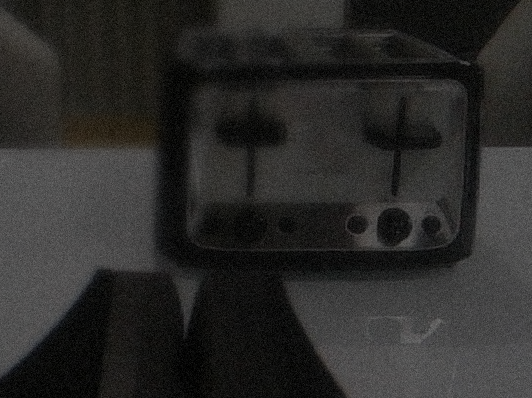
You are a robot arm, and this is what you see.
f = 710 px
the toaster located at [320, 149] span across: 0.254 metres
